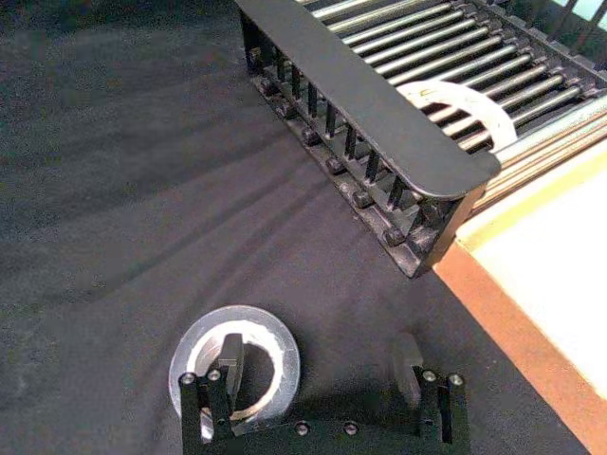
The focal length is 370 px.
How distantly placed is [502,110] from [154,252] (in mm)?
249

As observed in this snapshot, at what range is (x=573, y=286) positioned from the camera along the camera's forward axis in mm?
213

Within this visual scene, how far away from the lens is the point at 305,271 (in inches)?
8.72

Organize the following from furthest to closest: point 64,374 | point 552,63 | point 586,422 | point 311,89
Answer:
point 552,63, point 311,89, point 64,374, point 586,422

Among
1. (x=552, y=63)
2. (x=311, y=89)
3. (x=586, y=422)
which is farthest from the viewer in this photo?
(x=552, y=63)

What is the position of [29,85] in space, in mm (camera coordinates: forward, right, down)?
(318, -237, -127)

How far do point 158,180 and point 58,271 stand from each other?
3.32 inches

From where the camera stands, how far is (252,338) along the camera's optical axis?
184 mm

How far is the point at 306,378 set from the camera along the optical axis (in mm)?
189

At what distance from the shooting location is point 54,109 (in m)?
0.302

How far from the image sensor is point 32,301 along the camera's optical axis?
0.702 ft

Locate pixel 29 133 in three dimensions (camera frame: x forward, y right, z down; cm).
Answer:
(28.8, -21.5, -7.8)

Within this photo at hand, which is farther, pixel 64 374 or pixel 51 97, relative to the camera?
pixel 51 97

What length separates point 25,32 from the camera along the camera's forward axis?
14.20 inches

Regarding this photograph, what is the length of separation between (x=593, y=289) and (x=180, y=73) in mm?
342

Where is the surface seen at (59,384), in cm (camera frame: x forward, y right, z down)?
(19.0, -12.7, 7.8)

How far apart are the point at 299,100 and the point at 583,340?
0.230 meters

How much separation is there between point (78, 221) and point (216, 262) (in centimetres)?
10.0

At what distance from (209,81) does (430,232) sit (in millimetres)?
232

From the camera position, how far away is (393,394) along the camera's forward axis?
0.606 ft

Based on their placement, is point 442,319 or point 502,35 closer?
point 442,319

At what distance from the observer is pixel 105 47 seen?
346 mm

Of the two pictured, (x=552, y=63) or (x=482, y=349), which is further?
(x=552, y=63)
